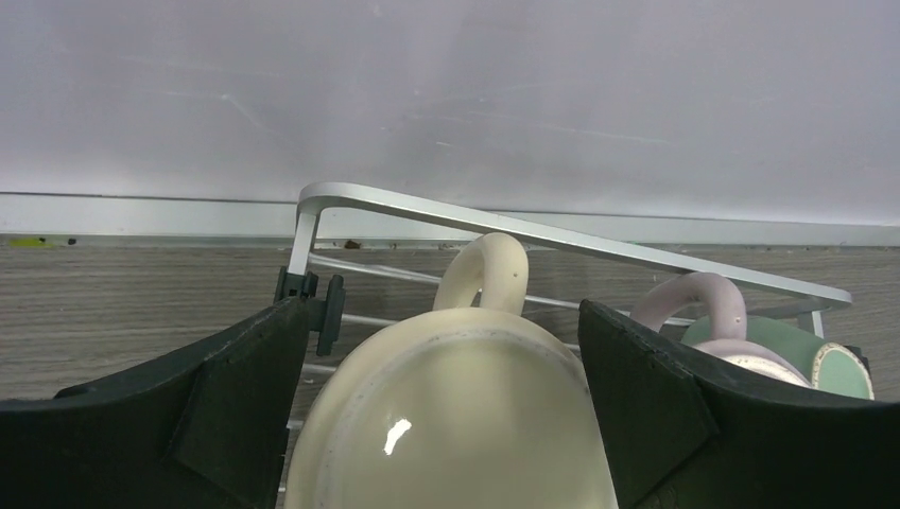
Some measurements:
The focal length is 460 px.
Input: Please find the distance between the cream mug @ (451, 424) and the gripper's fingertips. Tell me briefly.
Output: roughly 4.1 cm
